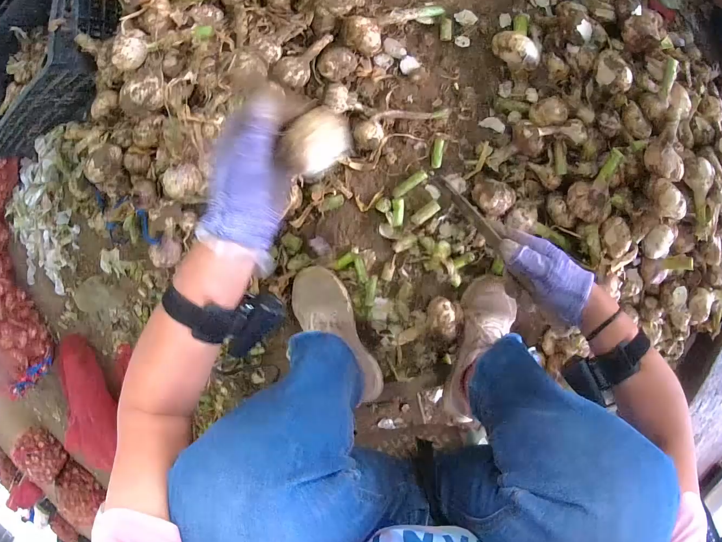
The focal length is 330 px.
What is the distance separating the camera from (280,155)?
0.840ft

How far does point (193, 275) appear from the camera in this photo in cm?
22.8

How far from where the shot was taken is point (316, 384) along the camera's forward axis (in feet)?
1.071

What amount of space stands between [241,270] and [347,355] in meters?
0.222

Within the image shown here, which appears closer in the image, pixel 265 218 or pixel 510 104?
pixel 265 218

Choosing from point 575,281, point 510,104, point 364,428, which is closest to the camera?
point 575,281

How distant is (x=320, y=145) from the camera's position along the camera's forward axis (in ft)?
0.842

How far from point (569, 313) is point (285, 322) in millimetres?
458

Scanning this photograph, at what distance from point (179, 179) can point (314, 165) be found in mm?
242

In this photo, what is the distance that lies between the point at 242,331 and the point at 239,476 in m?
0.155

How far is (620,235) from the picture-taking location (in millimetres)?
339

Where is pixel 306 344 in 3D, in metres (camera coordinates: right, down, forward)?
(-0.066, 0.089, 0.393)

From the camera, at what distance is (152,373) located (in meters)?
0.221

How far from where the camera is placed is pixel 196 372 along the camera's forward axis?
0.251m

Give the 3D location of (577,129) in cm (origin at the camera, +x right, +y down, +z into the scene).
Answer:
(29.1, -19.4, 34.8)

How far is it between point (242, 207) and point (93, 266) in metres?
0.695

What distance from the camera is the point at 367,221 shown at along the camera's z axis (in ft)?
1.652

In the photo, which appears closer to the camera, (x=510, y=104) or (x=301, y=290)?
(x=510, y=104)

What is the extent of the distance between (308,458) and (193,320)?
13.9 cm

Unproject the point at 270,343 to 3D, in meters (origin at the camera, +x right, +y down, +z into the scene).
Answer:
(-0.170, 0.136, 0.601)

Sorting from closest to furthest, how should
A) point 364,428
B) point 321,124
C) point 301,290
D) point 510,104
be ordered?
1. point 321,124
2. point 510,104
3. point 301,290
4. point 364,428

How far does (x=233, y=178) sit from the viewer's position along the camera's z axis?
216 mm
